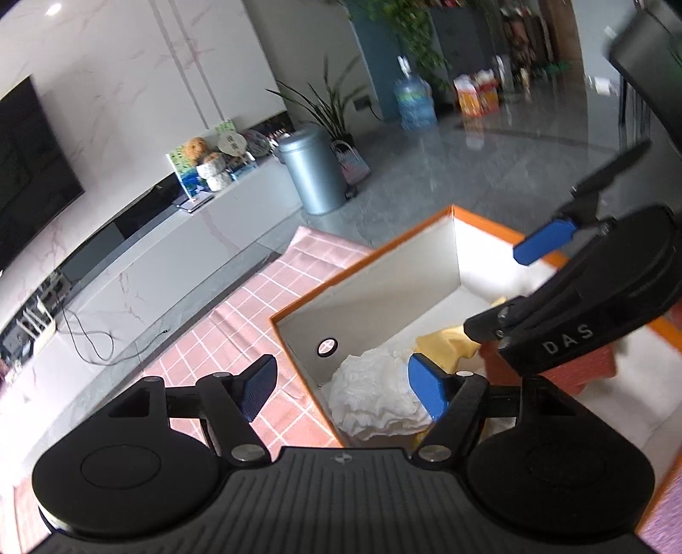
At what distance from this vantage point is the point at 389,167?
1.738 meters

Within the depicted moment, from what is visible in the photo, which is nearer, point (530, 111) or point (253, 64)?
point (253, 64)

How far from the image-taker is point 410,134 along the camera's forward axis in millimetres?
2070

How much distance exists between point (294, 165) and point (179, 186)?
24.87 inches

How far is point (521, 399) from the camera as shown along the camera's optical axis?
0.240ft

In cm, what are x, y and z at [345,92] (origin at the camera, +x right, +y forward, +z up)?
(1.5, 186.6, 130.0)

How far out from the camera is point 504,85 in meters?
2.447

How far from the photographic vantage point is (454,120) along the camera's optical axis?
2105 millimetres

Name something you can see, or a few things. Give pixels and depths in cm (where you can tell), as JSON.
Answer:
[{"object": "orange-rimmed box", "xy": [367, 256]}, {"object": "pink checked tablecloth", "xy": [239, 324], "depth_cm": 41.8}]

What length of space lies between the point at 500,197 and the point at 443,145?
74.6cm

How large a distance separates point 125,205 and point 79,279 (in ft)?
1.498

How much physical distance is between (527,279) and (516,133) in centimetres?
197.9

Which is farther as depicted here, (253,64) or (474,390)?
(253,64)

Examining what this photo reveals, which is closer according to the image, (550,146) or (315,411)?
(315,411)

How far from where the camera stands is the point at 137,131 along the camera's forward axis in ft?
3.846

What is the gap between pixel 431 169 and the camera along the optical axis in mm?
1570

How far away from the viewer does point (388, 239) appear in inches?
48.40

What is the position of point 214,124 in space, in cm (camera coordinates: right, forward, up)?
(-67.8, 142.3, 84.5)
